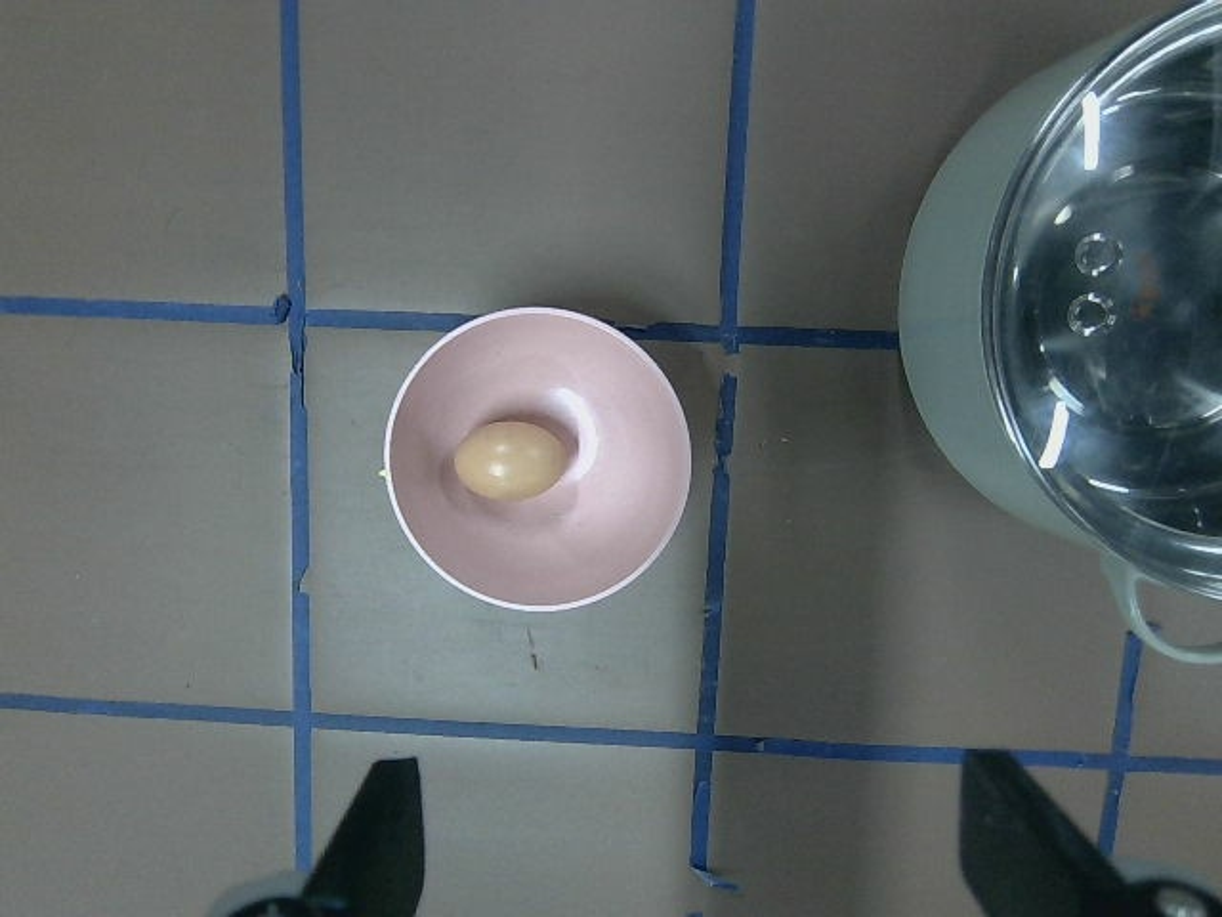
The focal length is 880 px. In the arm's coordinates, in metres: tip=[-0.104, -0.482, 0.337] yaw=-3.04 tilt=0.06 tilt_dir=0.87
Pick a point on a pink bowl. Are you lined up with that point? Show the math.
Pink bowl: pixel (558, 371)
Going straight down, the gripper lands at: (666, 496)
Error right in the image ≈ -0.057 m
Error up in the image ≈ 0.059 m
Image right, in the arm's axes = (cos(yaw), sin(yaw)) = (cos(-3.04), sin(-3.04)) = (-0.995, -0.101)
Image up, in the arm's axes = (-sin(yaw), cos(yaw)) = (0.101, -0.995)
Move = error right · image right + error up · image up = -0.057 · (-0.995, -0.101) + 0.059 · (0.101, -0.995) = (0.063, -0.053) m
New position = tip + move = (-0.104, -0.482) + (0.063, -0.053) = (-0.041, -0.535) m
Length of the move = √(0.063² + (-0.053)²) = 0.082 m
Lined up (within 0.02 m)? 0.082 ≥ 0.02, so no
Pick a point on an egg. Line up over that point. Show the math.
Egg: pixel (510, 459)
Going straight down, the gripper lands at: (666, 496)
Error right in the image ≈ -0.081 m
Error up in the image ≈ 0.015 m
Image right, in the arm's axes = (cos(yaw), sin(yaw)) = (cos(-3.04), sin(-3.04)) = (-0.995, -0.101)
Image up, in the arm's axes = (-sin(yaw), cos(yaw)) = (0.101, -0.995)
Move = error right · image right + error up · image up = -0.081 · (-0.995, -0.101) + 0.015 · (0.101, -0.995) = (0.082, -0.007) m
New position = tip + move = (-0.104, -0.482) + (0.082, -0.007) = (-0.022, -0.489) m
Length of the move = √(0.082² + (-0.007)²) = 0.082 m
Already lined up (within 0.02 m)? 0.082 ≥ 0.02, so no
